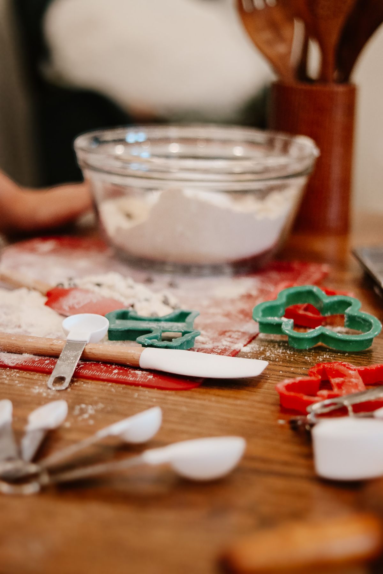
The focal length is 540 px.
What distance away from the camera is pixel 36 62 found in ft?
5.67

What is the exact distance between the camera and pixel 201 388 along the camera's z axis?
0.49m

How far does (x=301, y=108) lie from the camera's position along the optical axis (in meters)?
1.00

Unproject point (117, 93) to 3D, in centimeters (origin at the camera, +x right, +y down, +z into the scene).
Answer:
(-23, -61, 171)

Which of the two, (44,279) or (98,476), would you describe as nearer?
(98,476)

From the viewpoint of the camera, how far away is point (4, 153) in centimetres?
196

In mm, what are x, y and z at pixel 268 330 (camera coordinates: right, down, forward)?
(83, 47, 589)

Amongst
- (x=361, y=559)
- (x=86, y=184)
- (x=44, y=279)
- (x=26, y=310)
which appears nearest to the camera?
(x=361, y=559)

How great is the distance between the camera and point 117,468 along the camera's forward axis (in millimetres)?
354

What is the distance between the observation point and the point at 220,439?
1.21ft

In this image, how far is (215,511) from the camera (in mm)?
330

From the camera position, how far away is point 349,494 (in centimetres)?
35

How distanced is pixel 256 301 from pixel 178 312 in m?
0.15

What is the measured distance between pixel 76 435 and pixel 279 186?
51 centimetres

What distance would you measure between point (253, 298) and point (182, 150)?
419 mm

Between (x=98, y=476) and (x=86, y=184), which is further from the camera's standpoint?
(x=86, y=184)

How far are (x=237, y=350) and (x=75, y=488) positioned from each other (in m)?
0.25

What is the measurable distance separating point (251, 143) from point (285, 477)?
2.47 feet

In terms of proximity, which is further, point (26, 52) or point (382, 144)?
point (26, 52)

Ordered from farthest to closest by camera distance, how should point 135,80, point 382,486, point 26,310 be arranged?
1. point 135,80
2. point 26,310
3. point 382,486

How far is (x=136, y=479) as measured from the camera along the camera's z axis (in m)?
0.36

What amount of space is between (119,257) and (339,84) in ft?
1.69

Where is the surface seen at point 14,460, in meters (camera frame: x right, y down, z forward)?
(-0.12, 0.11, 0.36)
